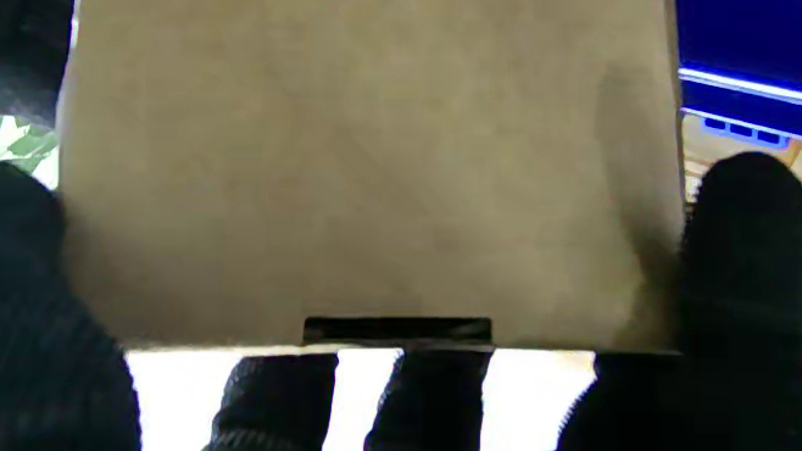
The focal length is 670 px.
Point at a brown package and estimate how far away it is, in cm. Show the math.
Pixel: (374, 133)
Endpoints: (77, 40), (674, 40)
Span in the image = 674 - 77 = 597 px
Actual span ≈ 9.0 cm
Distance = focal length · actual span / span in the image = 670 · 9.0 / 597 = 10.1 cm
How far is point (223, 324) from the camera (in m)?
0.085
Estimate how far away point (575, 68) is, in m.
0.101
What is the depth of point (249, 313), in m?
0.086
